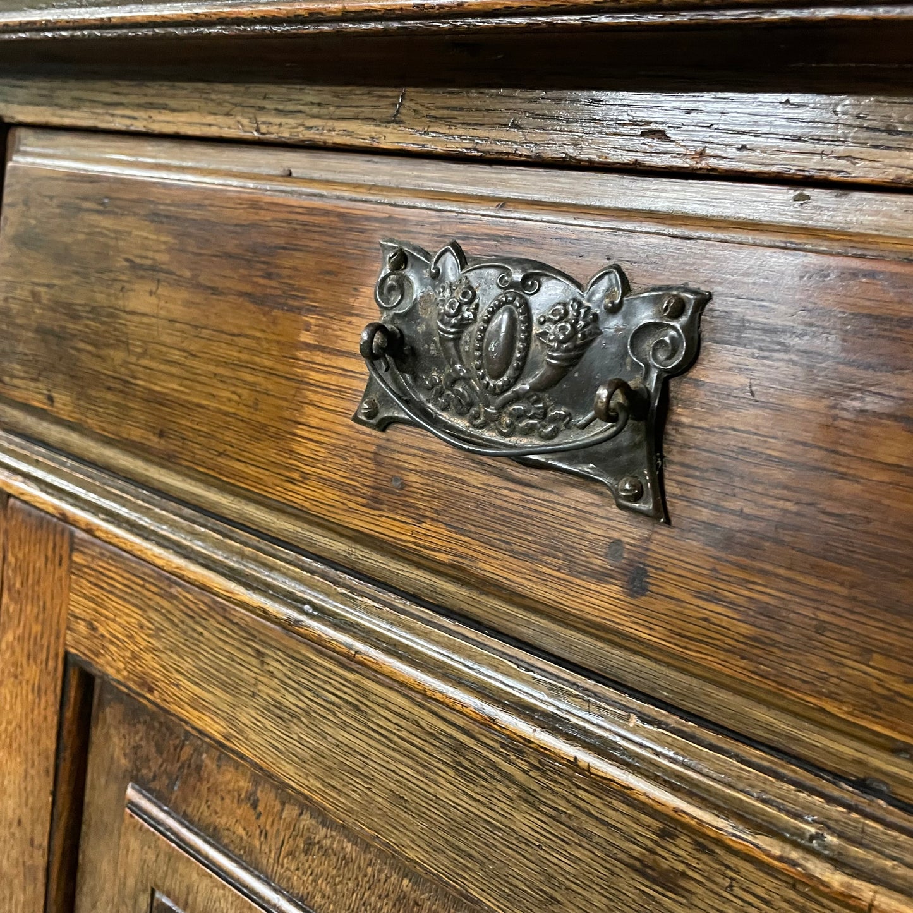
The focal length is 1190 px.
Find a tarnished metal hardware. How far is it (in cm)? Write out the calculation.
Location: (531, 364)
Edges: (369, 323), (659, 397)
Size in the image = √((659 - 369)² + (397 - 323)²) = 299 px
Real size ≈ 9.2 cm
Depth = focal length × real size / size in the image = 1190 × 9.2 / 299 = 36.6 cm
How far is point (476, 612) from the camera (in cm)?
39.0
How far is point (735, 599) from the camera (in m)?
0.343
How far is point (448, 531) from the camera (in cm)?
39.2
